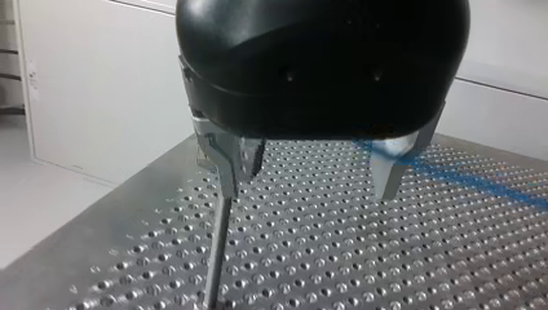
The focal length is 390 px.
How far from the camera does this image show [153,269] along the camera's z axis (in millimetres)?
279

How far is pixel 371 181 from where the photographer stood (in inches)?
18.43

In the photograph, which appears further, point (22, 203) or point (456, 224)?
point (22, 203)

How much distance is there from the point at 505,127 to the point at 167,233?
1.028m

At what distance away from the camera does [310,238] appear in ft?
1.146

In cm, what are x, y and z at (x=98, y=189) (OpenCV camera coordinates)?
(-71.0, 10.2, 157.1)

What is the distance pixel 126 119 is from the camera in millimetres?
1429

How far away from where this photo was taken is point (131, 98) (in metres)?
1.387

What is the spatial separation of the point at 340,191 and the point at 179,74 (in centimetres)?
100.5

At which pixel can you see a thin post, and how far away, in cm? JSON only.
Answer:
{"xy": [215, 257], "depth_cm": 23.4}

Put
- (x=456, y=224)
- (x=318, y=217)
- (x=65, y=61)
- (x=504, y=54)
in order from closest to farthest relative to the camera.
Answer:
(x=318, y=217), (x=456, y=224), (x=504, y=54), (x=65, y=61)

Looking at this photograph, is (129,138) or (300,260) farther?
(129,138)

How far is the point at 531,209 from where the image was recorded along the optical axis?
481 millimetres

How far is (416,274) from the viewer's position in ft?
1.076

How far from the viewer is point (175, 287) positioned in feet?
0.879

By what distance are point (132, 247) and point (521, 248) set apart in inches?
14.44

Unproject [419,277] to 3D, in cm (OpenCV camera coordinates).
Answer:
(11.8, 9.4, 32.7)

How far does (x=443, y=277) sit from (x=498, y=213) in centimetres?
17.3
